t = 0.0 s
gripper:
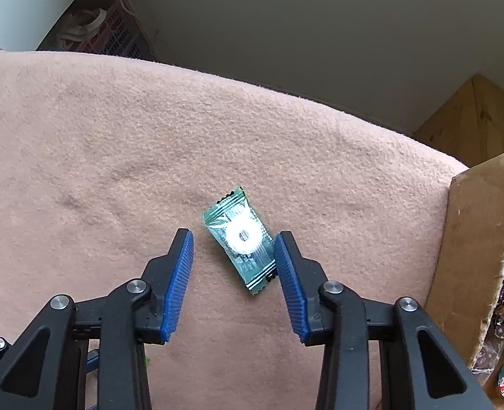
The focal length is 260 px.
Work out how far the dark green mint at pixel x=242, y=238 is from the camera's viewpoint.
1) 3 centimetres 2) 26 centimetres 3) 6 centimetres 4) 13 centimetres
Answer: 4
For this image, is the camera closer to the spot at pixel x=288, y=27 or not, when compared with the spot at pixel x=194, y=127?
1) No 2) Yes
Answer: 1
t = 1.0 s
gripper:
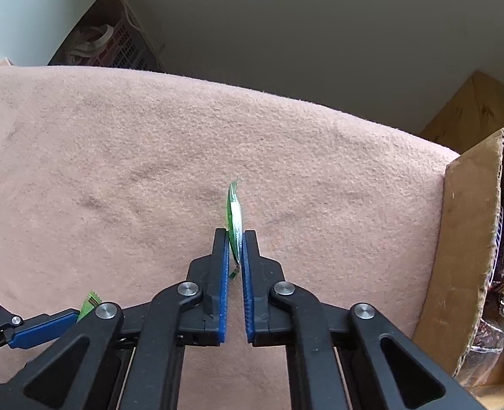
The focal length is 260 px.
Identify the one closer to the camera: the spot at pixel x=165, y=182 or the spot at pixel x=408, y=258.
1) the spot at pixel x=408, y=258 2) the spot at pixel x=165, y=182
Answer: 1
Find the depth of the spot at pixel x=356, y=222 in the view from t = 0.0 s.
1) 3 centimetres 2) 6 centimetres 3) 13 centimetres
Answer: 3
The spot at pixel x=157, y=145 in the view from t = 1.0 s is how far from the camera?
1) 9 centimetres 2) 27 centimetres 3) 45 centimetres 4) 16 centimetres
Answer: 4
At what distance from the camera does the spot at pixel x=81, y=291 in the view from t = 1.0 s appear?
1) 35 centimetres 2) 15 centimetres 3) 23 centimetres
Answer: 2
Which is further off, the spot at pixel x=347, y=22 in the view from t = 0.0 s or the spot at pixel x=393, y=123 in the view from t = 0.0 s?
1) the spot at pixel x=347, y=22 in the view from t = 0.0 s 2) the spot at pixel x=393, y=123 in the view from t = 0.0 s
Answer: 2
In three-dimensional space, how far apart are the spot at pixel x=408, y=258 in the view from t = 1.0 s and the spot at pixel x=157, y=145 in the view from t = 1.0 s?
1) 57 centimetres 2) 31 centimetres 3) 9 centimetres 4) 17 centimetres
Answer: 4
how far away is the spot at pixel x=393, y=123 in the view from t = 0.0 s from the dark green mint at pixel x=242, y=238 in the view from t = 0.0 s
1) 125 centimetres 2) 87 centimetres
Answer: 2
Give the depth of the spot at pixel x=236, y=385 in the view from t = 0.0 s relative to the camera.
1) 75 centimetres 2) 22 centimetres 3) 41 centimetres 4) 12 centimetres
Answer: 4
